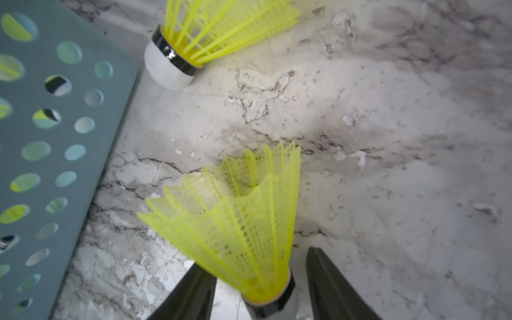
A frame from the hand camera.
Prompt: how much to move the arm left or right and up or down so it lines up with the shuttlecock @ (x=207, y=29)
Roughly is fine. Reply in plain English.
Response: Relative to where the gripper currently aims, the shuttlecock @ (x=207, y=29) lies 23 millimeters left and 100 millimeters up.

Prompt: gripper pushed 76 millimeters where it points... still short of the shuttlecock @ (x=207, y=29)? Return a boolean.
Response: False

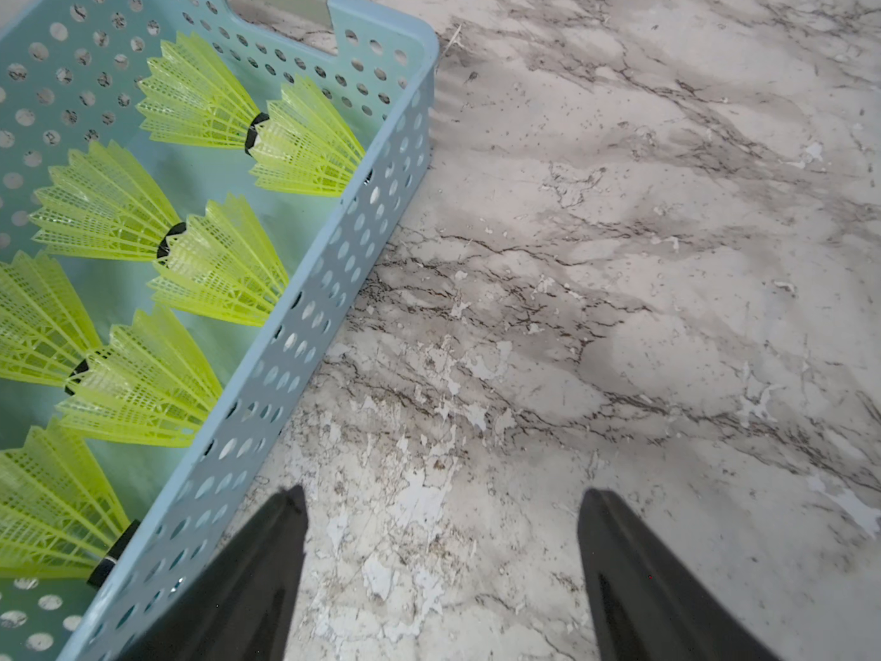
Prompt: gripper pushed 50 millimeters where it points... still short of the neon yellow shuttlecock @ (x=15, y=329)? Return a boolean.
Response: True

